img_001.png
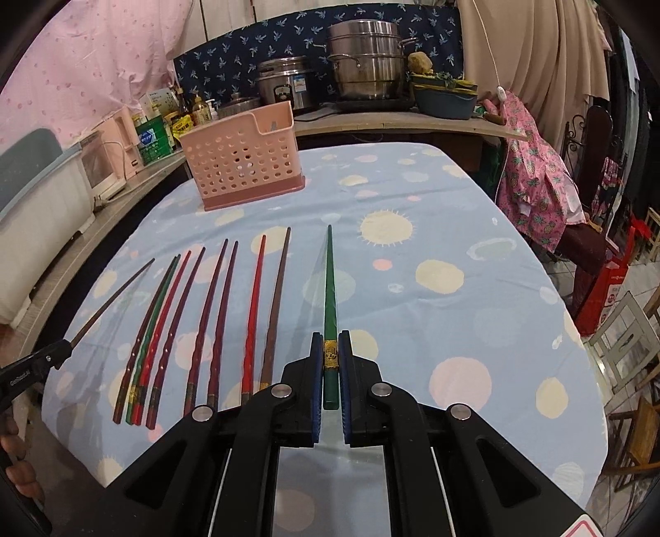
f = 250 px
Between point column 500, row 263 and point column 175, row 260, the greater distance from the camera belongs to point column 175, row 260.
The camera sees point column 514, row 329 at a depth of 17.2 cm.
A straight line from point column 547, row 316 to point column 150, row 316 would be 41.3 cm long.
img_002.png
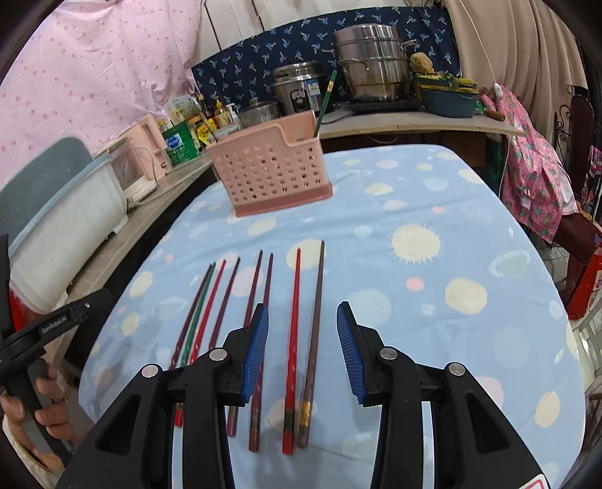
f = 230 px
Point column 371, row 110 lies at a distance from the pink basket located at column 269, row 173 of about 61.6 cm.
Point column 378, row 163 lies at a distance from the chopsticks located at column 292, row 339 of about 39.4 cm.
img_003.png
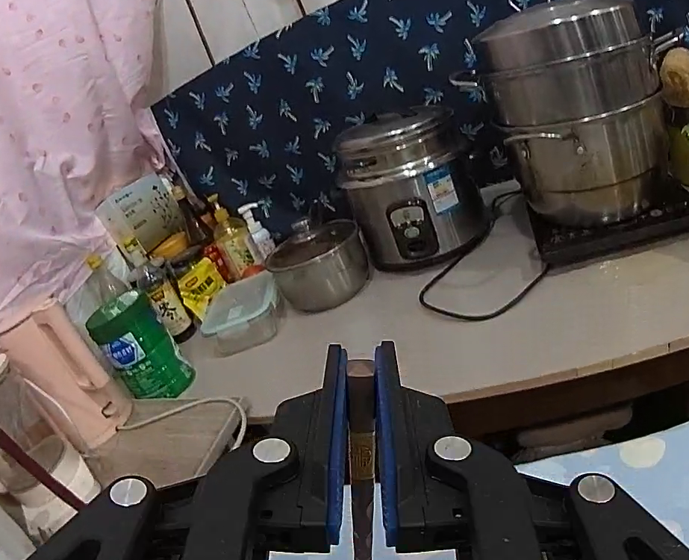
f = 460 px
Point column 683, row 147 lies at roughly 60.2 cm from the camera.
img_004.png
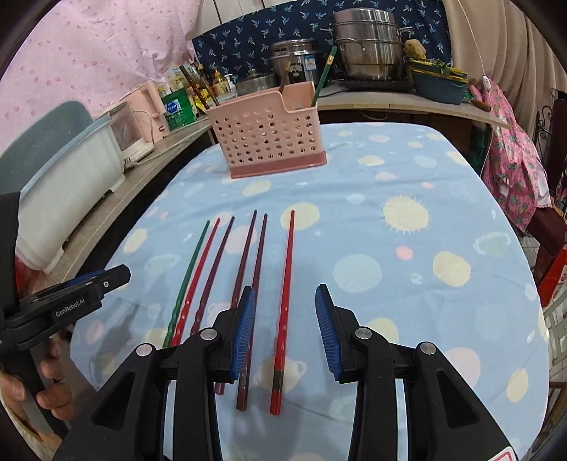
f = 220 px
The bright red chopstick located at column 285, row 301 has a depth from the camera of 20.4 cm.
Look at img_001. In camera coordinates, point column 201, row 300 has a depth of 24.8 cm.
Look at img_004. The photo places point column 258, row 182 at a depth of 36.9 cm.
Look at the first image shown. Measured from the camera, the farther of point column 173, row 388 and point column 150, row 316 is point column 150, row 316.
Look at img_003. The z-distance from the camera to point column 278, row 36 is 92.1 cm.
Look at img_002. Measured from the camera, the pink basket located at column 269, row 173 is 36.1 cm away.
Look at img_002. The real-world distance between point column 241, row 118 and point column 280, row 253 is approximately 83.0 cm.
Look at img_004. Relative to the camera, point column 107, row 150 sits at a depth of 36.0 cm.
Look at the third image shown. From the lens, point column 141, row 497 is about 6.2 cm away.
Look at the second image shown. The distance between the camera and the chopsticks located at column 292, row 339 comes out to 21.1 cm.
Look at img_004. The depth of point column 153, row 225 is 36.7 cm.
